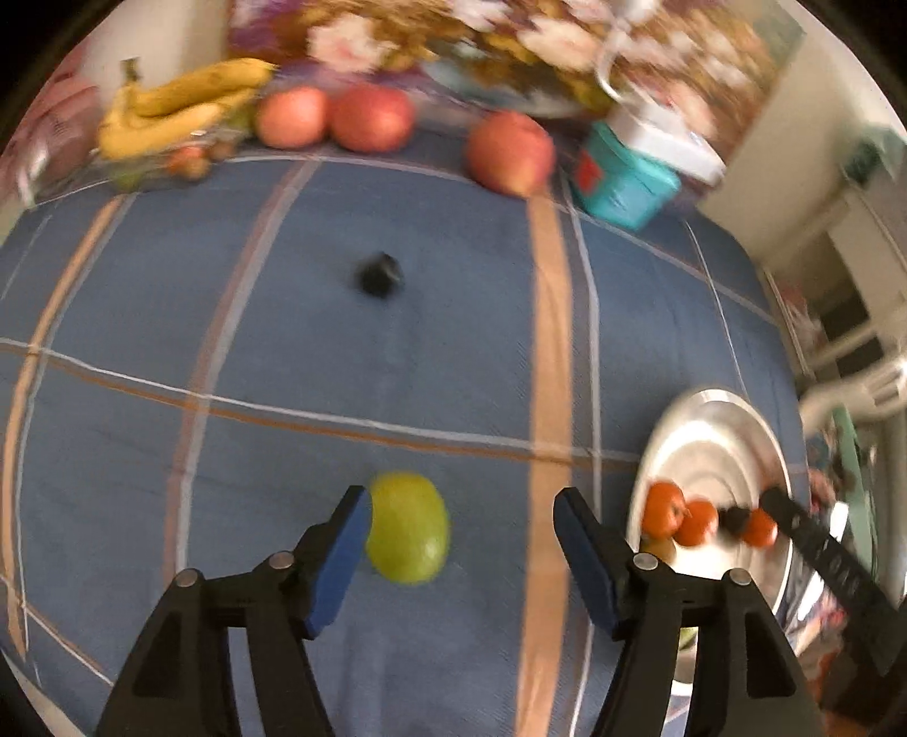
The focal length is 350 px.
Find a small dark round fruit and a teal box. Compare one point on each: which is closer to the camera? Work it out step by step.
Small dark round fruit: at (379, 275), depth ≈ 19.3 cm
Teal box: at (622, 187), depth ≈ 25.1 cm
Depths: 19.3 < 25.1
Closer to the camera: small dark round fruit
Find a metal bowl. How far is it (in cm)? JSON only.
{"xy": [710, 444], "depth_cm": 23.2}
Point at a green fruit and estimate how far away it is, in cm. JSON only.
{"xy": [407, 541], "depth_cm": 13.6}
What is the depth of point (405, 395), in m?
0.19
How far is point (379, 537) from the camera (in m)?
0.14
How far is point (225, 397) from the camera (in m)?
0.16
